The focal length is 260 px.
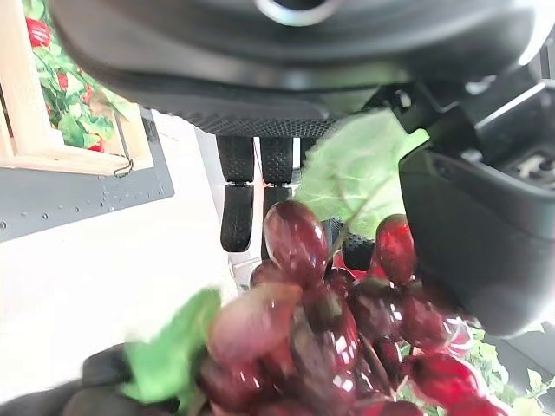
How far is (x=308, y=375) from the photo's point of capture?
0.240 ft

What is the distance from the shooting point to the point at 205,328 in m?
0.08

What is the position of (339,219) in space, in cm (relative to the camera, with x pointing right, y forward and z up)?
(2.4, 12.8, -0.1)

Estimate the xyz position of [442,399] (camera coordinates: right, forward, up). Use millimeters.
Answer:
(52, 90, -62)

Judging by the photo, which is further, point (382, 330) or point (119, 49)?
point (382, 330)

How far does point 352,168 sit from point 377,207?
2.2 cm

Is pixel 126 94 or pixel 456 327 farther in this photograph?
pixel 456 327

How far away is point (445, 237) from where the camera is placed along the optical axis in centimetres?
6.9

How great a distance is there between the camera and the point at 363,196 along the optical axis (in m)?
0.12

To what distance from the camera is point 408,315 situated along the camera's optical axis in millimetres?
82

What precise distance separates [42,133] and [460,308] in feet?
1.91

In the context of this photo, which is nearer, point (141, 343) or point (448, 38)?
point (448, 38)

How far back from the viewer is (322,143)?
11.5 cm

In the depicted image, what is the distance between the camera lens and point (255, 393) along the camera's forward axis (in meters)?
0.08

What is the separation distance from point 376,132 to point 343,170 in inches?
0.84

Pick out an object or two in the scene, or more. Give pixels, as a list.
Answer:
- grapes (346, 347)

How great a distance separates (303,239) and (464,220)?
0.05 metres

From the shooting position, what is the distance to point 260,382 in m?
0.08
